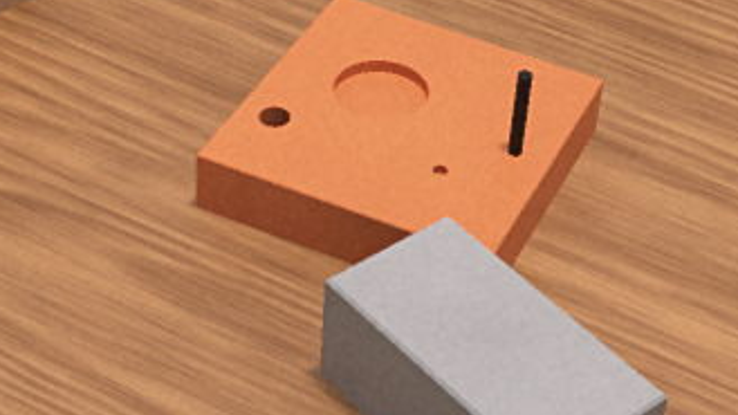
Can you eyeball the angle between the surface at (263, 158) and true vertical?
90 degrees

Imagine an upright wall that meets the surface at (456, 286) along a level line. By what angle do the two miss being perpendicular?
0 degrees

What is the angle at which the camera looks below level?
42 degrees

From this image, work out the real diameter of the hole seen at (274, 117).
1 cm

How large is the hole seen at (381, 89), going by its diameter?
3 cm

